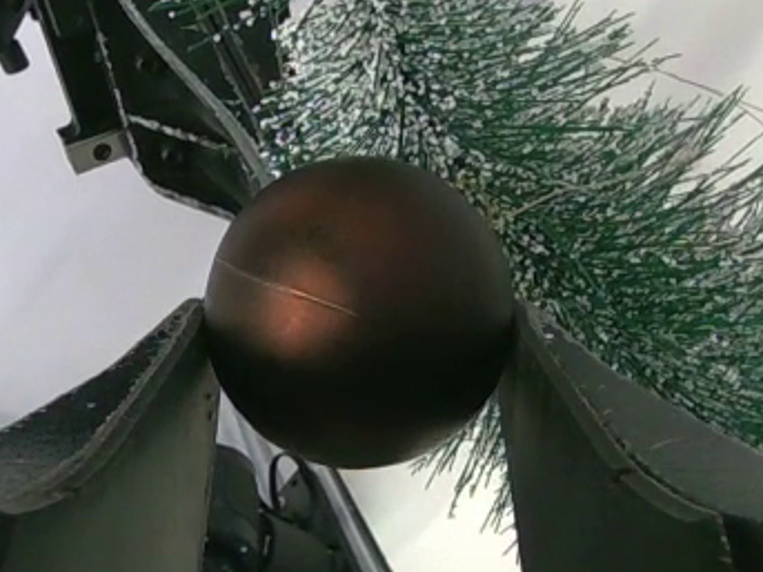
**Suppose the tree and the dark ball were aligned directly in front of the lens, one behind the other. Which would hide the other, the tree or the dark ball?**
the dark ball

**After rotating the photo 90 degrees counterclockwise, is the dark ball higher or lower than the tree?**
lower

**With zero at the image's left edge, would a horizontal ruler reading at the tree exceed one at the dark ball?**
yes

